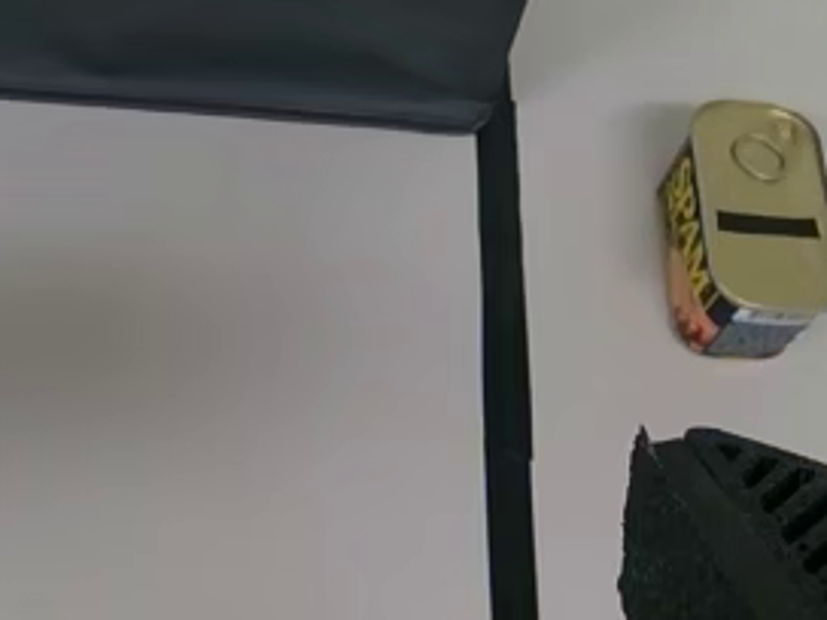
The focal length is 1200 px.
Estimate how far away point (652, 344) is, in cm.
50.0
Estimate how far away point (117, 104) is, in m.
0.528
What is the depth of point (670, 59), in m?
0.566
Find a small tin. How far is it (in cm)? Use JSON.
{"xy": [758, 268], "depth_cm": 46.3}
